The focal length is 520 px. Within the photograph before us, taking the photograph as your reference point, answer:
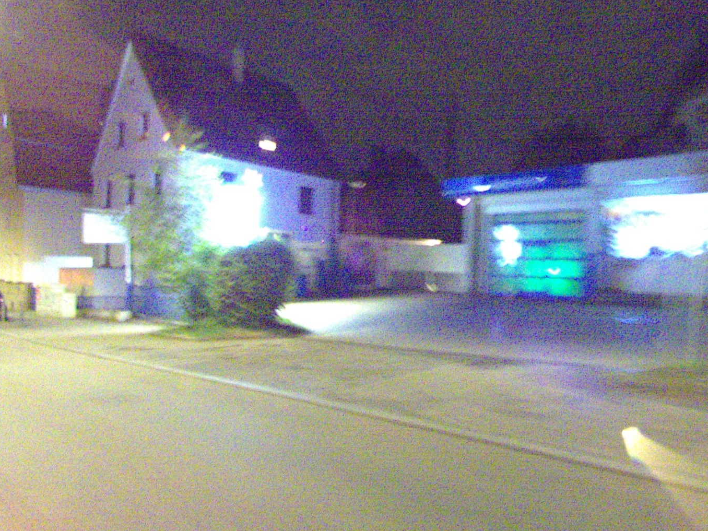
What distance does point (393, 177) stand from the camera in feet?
178

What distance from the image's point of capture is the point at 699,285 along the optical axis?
48.9ft

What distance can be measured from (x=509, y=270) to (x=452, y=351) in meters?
13.2

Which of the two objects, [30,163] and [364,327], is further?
[30,163]

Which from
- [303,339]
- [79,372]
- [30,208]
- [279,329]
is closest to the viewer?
[79,372]

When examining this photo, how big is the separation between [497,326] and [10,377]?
393 inches

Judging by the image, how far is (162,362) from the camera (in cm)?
1003

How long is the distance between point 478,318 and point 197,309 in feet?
25.9

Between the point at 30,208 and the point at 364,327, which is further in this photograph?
the point at 30,208

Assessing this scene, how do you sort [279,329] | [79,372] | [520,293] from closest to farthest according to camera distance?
[79,372] → [279,329] → [520,293]

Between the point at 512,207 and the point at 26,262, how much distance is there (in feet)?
89.0

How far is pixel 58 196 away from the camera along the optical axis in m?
31.9

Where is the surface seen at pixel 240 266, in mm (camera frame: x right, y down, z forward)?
(-2870, 24, 13523)

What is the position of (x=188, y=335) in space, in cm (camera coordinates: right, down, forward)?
(-434, 182, 1404)

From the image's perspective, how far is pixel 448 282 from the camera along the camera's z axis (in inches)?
837

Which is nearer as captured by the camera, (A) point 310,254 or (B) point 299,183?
(A) point 310,254

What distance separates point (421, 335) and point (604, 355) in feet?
14.7

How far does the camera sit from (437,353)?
391 inches

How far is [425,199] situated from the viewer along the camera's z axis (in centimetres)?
4680

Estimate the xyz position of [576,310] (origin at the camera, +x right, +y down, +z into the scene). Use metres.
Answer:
(6.31, 1.23, 14.33)

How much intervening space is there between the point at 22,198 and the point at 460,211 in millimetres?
30684

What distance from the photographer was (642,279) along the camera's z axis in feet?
52.6

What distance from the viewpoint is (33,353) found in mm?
12256
